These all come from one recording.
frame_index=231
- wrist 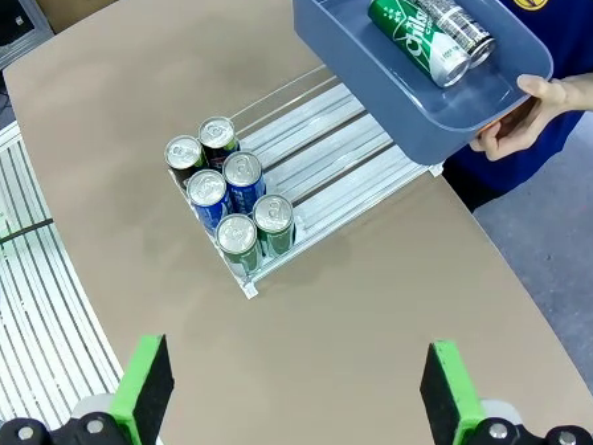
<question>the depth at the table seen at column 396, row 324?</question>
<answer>0.688 m</answer>
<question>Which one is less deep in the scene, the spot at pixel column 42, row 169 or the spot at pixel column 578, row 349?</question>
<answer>the spot at pixel column 42, row 169</answer>
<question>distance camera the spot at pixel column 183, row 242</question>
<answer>0.731 m</answer>
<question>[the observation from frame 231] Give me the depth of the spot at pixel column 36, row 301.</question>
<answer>0.830 m</answer>
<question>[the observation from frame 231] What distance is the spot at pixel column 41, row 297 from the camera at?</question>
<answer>0.832 m</answer>
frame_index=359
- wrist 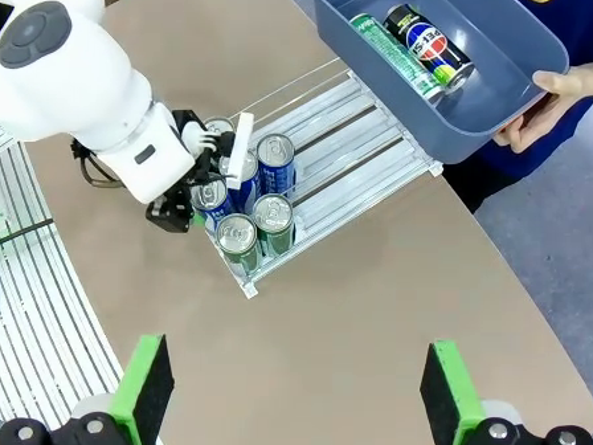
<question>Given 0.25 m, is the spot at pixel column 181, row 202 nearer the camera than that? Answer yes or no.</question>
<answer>no</answer>
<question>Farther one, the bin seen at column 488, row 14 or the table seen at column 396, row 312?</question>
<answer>the table</answer>
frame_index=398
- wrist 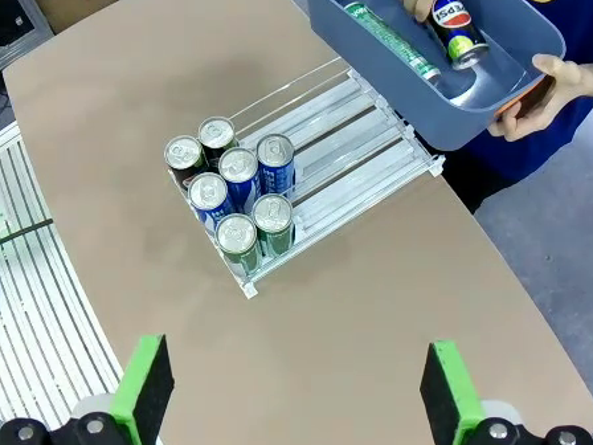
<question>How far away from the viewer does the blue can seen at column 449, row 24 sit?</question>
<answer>0.500 m</answer>
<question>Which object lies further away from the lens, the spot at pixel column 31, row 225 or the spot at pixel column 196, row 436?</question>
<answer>the spot at pixel column 31, row 225</answer>
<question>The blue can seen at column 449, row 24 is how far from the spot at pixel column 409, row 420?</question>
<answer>0.536 m</answer>
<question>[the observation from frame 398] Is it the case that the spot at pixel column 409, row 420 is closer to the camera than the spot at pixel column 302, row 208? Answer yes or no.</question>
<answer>yes</answer>
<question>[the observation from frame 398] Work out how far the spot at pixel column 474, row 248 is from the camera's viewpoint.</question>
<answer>0.726 m</answer>
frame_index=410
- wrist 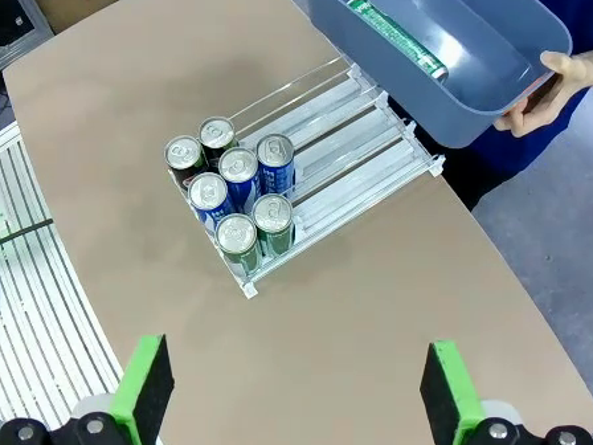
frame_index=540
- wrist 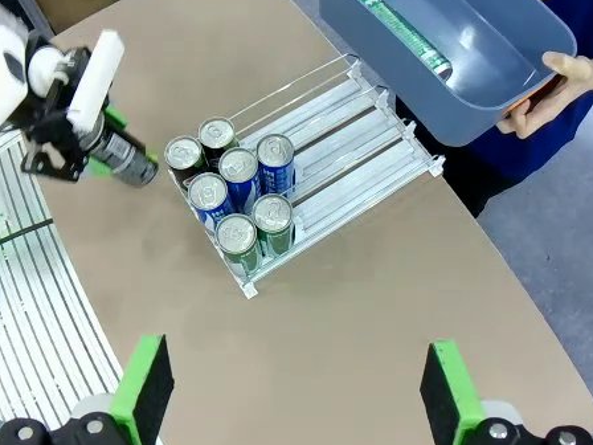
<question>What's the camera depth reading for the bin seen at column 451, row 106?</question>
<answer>0.476 m</answer>
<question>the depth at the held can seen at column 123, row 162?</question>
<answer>0.496 m</answer>
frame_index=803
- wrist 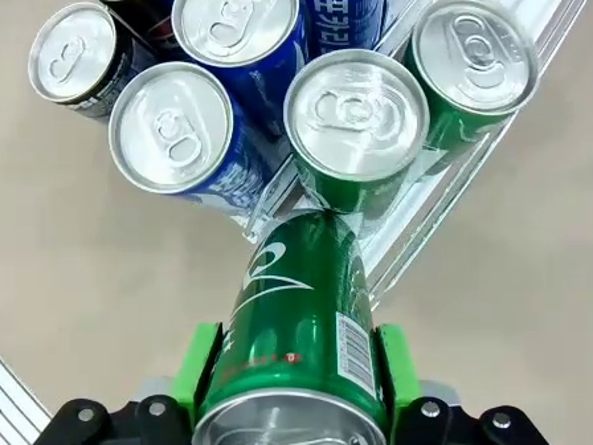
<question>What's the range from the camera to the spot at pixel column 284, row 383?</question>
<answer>0.099 m</answer>
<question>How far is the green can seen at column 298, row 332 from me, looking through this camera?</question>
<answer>0.117 m</answer>
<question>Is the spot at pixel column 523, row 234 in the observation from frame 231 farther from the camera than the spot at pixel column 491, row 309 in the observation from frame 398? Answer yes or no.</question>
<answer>yes</answer>
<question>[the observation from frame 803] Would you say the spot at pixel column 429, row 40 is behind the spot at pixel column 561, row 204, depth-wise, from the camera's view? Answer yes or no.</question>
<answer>no</answer>
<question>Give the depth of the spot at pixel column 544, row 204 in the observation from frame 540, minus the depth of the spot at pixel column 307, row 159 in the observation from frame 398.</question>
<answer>0.956 m</answer>
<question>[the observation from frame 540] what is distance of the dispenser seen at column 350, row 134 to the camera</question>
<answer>0.787 m</answer>
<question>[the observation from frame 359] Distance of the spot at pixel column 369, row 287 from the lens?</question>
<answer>0.706 m</answer>
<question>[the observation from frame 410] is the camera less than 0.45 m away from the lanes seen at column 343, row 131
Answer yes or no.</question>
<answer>no</answer>
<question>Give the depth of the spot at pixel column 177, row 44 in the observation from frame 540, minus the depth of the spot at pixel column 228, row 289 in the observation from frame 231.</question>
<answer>0.152 m</answer>
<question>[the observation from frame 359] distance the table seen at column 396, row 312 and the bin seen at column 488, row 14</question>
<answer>0.437 m</answer>
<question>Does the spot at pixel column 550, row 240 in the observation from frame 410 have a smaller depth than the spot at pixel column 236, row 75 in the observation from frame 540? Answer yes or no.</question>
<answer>no</answer>
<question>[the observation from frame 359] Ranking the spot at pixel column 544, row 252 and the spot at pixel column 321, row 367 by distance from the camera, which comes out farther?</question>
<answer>the spot at pixel column 544, row 252</answer>
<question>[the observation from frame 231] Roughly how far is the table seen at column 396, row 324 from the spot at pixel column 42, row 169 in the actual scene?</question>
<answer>0.660 m</answer>
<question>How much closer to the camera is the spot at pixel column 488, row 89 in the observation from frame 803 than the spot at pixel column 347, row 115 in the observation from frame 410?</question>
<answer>0.634 m</answer>
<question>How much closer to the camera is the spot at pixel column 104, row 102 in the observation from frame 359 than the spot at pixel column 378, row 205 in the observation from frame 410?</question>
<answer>0.381 m</answer>
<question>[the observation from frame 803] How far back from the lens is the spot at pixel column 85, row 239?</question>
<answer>0.331 m</answer>
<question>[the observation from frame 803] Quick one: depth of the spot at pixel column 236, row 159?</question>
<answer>0.189 m</answer>
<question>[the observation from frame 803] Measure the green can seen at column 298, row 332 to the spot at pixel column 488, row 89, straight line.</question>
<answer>0.117 m</answer>
